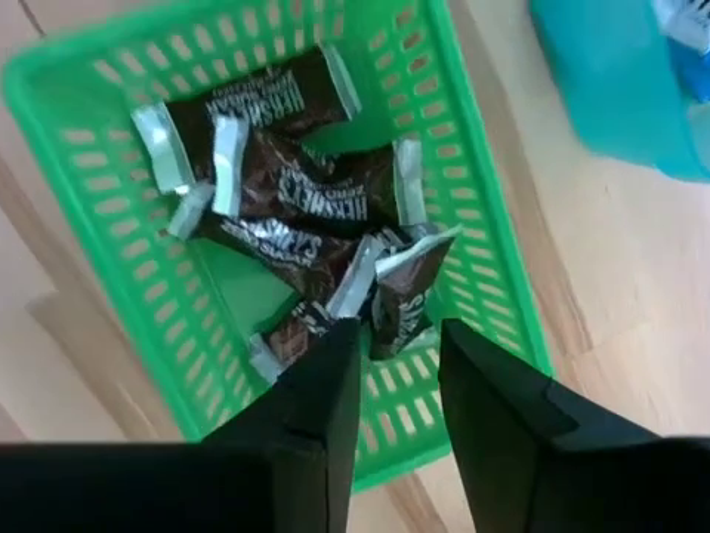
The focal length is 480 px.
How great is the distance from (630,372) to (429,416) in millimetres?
120

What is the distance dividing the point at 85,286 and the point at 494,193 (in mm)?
153

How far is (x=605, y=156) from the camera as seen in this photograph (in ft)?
0.62

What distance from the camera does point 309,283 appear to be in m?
0.17

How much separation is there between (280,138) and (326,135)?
0.02 metres

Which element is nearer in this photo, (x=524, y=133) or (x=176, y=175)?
(x=176, y=175)

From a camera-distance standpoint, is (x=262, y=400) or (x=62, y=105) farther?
(x=62, y=105)

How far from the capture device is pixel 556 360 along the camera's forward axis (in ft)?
0.72

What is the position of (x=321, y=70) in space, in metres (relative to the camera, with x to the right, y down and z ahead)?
(-0.012, -0.068, 0.168)

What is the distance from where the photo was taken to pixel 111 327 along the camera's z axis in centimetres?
19.0

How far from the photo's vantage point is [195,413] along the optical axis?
146mm

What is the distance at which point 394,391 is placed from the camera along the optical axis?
0.19 meters

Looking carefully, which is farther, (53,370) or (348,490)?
(53,370)

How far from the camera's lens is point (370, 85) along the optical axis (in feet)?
0.59

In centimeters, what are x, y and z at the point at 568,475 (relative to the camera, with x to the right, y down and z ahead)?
(2.4, 2.4, 5.4)

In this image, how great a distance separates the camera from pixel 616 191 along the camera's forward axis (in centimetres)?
20.7

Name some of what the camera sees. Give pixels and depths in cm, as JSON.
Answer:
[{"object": "brown bar", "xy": [404, 289], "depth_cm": 16.5}]

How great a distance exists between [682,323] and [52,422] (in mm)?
281
